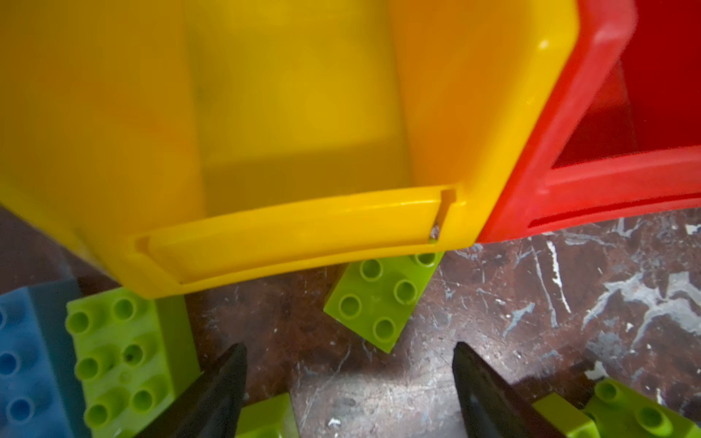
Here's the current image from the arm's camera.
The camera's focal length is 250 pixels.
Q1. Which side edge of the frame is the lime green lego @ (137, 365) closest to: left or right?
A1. left

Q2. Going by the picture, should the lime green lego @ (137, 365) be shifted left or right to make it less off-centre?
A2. right

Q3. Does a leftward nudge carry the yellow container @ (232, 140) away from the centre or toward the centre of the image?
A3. away from the centre

